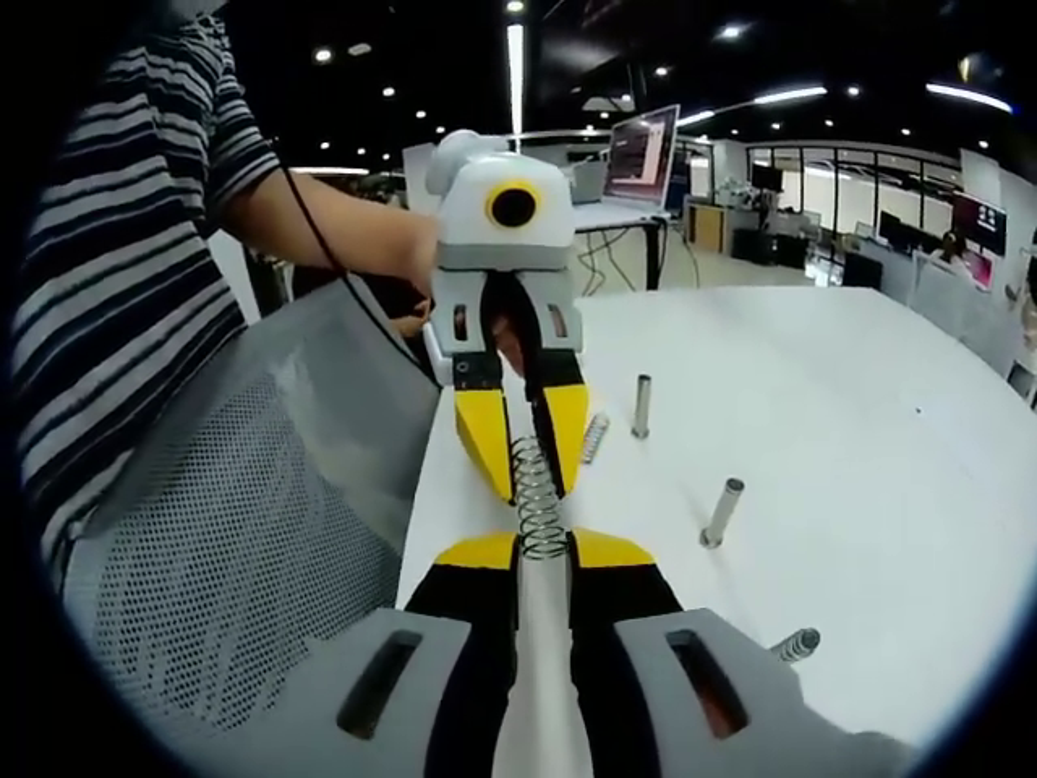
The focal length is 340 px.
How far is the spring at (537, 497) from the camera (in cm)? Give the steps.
Physical size ≈ 1.6 cm
Edge pixels: (515, 500), (556, 496)
Size in pixels = √((556 − 515)² + (500 − 496)²) = 41 px
Depth = focal length × physical size ÷ size in pixels = 340 × 1.6 ÷ 41 = 13.3 cm
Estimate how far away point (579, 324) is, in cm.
18.0
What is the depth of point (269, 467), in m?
0.192
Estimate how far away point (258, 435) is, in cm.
19.3
